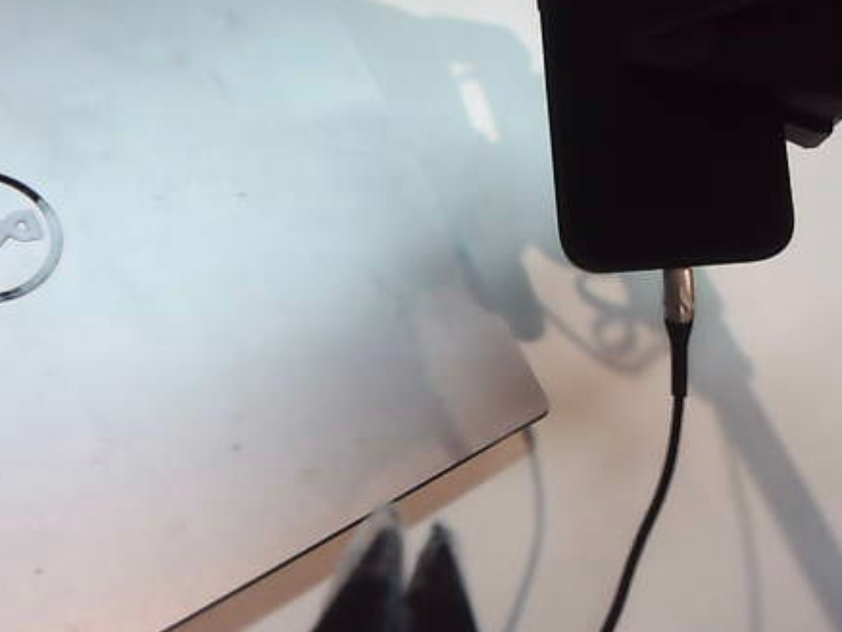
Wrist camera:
(1) How far to the left or right of where the gripper is pointing is the phone @ 668,158?
a) right by 6.7 cm
b) left by 6.7 cm
Solution: a
(2) Robot, how far forward along the approach axis is the phone @ 668,158 from your fingertips?
a) 8.4 cm
b) 13.2 cm
c) 20.9 cm
d) 5.3 cm
Solution: c
